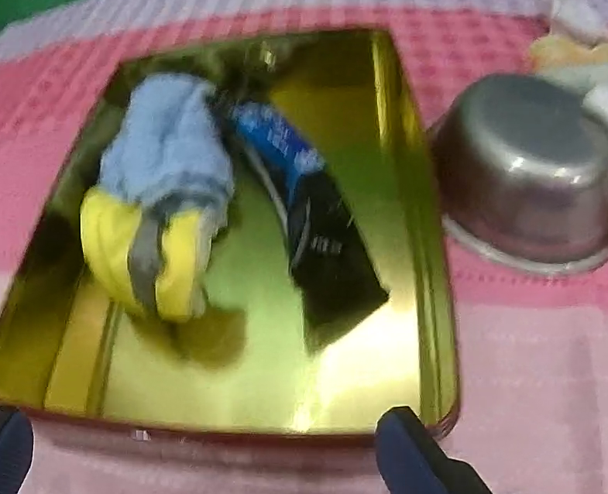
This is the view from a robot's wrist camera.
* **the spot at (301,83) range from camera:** 0.298 meters
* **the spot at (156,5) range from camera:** 0.456 meters
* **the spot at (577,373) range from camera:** 0.179 meters
